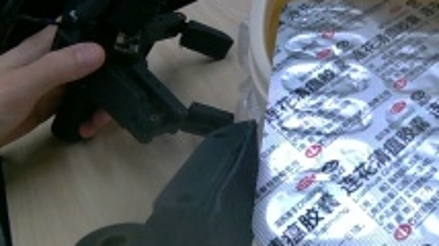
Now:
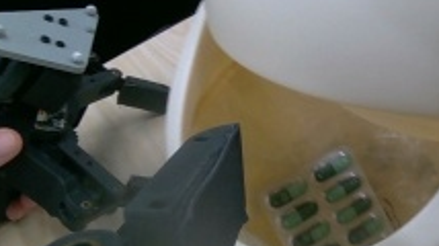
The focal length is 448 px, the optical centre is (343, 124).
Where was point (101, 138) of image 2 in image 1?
[162, 78]
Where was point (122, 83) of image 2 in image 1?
[185, 25]
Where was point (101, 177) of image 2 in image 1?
[168, 98]
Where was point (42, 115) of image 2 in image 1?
[120, 38]
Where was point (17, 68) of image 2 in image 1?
out of view
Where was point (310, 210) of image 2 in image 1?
moved
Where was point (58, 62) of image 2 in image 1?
out of view
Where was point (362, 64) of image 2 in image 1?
out of view
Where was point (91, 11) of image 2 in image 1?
out of view
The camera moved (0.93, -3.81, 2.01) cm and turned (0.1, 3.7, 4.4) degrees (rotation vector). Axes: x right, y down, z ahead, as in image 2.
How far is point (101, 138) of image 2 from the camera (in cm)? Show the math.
In image 1: (162, 78)
Lens distortion: small
Without the rotation = (162, 78) rotated by (-0.1, -3.7, -4.4) degrees = (124, 93)
Disparity in y = 93 - 138 = -45 px
Pixels from centre = 93 - 124 = -31 px
Depth = (focal length * move down - pixels from centre * move ahead) / disparity = (448 * (-3.81) - (-31) * 2.01) / (-45) = (-1706.88 - (-62.31)) / (-45) = -1644.57 / (-45) = 36.5 cm
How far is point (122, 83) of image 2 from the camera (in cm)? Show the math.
In image 1: (185, 25)
Lens distortion: small
Without the rotation = (185, 25) rotated by (-0.1, -3.7, -4.4) degrees = (144, 37)
Disparity in y = 37 - 83 = -46 px
Pixels from centre = 37 - 124 = -87 px
Depth = (focal length * move down - pixels from centre * move ahead) / disparity = (448 * (-3.81) - (-87) * 2.01) / (-46) = (-1706.88 - (-174.87)) / (-46) = -1532.01 / (-46) = 33.3 cm
